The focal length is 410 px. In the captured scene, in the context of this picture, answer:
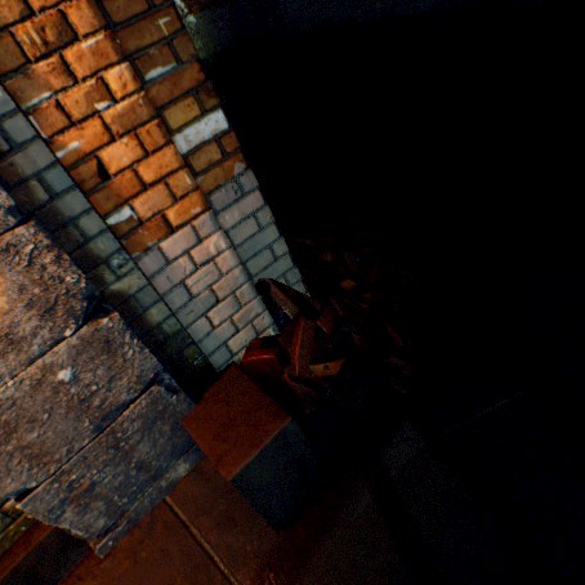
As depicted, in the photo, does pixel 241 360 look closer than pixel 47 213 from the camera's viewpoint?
No

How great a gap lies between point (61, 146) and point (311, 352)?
141 centimetres

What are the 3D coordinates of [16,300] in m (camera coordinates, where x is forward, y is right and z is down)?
(1.27, -0.86, 0.03)

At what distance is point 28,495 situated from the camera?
1444 millimetres

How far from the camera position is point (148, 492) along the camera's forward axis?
5.77 ft

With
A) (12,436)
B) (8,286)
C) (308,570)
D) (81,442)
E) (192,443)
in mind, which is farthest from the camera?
(192,443)

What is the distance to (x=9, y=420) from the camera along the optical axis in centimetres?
134

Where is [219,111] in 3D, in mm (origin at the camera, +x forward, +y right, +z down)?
(1690, -301, -742)

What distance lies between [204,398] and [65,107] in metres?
1.22

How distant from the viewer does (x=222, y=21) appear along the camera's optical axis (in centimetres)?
1443

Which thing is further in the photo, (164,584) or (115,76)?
(164,584)

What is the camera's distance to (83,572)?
168cm

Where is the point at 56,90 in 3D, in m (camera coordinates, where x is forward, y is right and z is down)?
(1.25, -0.72, -0.61)

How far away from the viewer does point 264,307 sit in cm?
195

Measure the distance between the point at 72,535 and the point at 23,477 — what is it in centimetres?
44

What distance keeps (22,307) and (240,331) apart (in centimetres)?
88

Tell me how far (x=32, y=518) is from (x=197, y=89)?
1848 millimetres

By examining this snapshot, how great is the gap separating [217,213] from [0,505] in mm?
1437

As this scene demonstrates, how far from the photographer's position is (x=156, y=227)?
154 cm

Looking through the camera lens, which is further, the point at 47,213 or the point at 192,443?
the point at 192,443

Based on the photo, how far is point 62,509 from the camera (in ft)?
5.03

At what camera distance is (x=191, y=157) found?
1.69 m

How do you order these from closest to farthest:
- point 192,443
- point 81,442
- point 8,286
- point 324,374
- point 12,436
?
1. point 8,286
2. point 12,436
3. point 81,442
4. point 192,443
5. point 324,374
